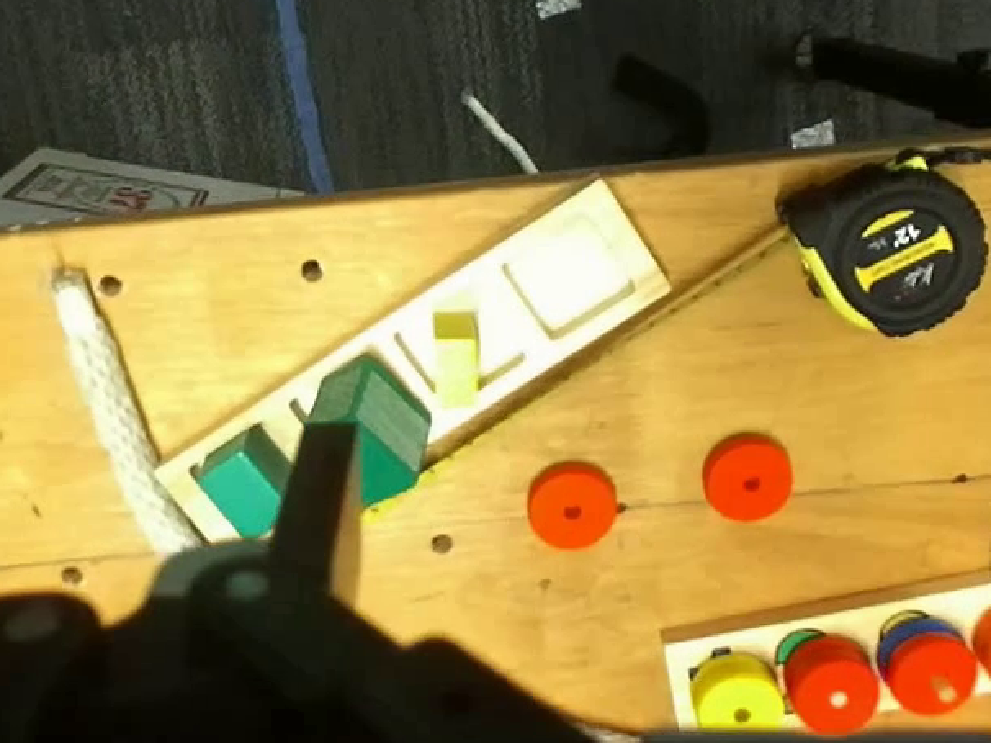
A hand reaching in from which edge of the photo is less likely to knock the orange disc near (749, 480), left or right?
left

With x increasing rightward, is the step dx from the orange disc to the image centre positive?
no

